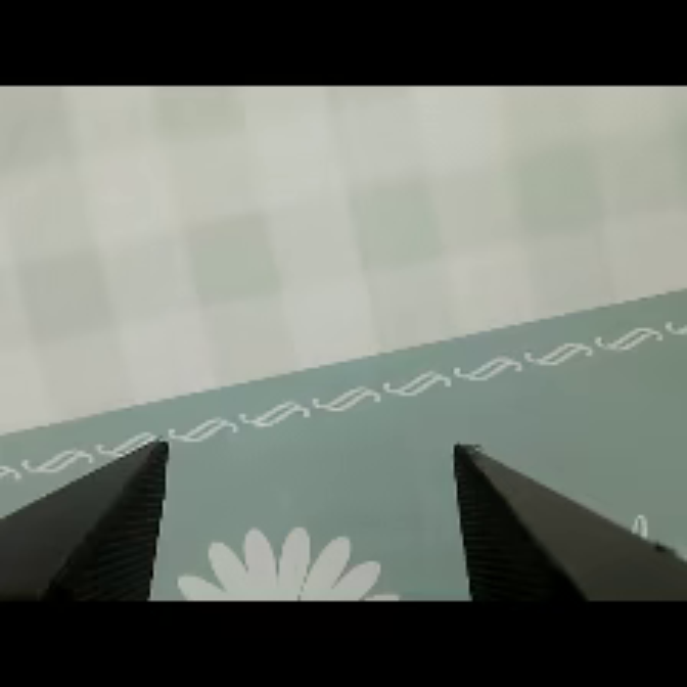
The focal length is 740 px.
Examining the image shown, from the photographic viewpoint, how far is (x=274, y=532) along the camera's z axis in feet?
1.160

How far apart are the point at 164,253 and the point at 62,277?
48mm

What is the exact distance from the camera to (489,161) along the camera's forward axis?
0.345m

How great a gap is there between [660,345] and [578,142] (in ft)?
0.344

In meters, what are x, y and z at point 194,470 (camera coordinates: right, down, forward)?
(-0.059, 0.055, 0.350)

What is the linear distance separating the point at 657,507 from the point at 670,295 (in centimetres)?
10.4

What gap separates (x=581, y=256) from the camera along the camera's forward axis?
350 millimetres

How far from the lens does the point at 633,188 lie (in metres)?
0.349

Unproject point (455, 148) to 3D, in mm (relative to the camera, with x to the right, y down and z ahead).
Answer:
(63, -97, 344)

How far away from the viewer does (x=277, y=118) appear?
1.114 feet

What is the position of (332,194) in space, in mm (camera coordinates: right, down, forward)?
(6, -75, 343)

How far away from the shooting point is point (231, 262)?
0.343 meters

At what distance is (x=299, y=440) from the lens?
1.152ft

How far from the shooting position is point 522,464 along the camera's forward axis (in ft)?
1.170

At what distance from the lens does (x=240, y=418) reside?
34.9cm

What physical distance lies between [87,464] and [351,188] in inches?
7.06

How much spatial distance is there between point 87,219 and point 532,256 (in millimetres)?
208

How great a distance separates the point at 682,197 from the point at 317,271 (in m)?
0.177
